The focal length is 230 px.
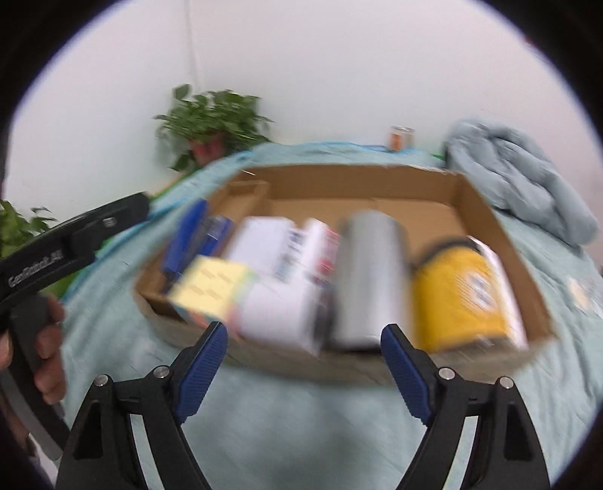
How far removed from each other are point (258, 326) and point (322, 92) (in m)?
0.940

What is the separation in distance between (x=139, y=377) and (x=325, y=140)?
0.992 m

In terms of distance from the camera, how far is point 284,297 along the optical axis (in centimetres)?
16.5

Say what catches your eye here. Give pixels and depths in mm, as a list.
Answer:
- stapler (189,234): 261 mm

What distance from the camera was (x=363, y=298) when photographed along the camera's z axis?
0.162m

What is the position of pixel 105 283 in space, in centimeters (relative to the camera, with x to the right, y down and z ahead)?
(-36.0, 4.0, 30.6)

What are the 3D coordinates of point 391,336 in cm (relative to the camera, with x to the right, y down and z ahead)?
(4.0, 3.5, 9.8)

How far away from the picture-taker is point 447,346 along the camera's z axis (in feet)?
0.440

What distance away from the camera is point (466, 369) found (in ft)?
0.482

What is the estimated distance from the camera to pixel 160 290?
0.791 feet

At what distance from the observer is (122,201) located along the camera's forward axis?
0.105m

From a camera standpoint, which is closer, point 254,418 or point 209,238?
point 254,418

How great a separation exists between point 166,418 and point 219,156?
3.279 ft

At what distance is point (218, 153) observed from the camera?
2.783 feet

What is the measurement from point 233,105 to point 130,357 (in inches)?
35.56

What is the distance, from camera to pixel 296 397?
0.611 feet

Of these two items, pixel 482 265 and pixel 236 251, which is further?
pixel 236 251

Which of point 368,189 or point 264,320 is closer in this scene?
point 264,320
